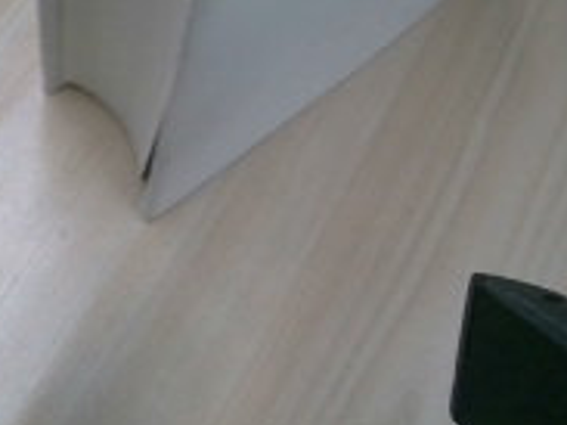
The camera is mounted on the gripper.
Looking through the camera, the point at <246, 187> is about 17.5 cm away.
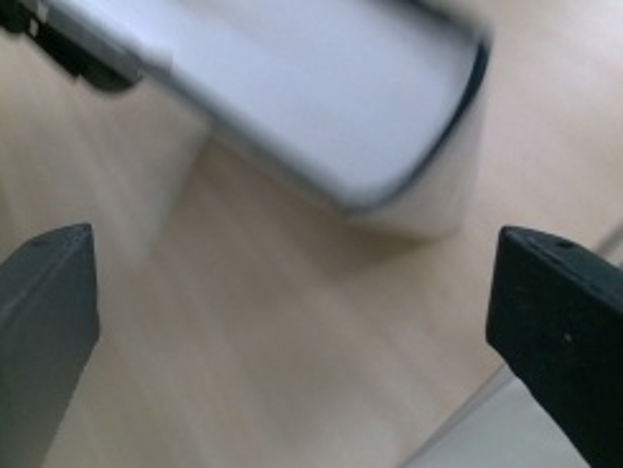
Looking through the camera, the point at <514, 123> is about 36.4 cm away.
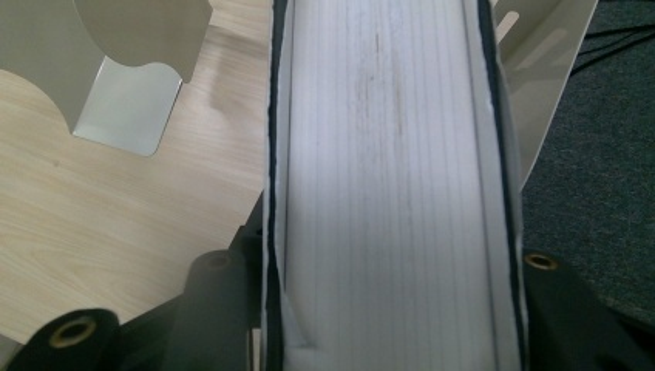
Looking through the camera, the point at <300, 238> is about 6.7 cm away.
